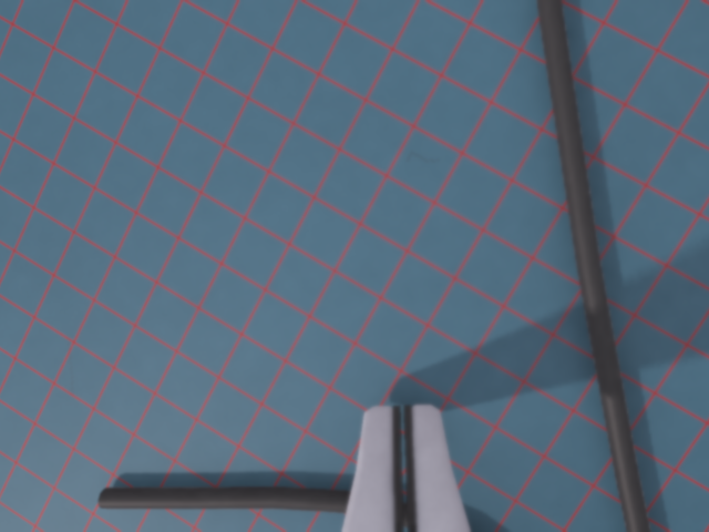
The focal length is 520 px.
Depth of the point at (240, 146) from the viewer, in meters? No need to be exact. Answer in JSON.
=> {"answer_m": 0.11}
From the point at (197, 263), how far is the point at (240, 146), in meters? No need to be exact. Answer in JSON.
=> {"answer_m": 0.03}
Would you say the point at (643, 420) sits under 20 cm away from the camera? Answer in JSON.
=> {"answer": true}
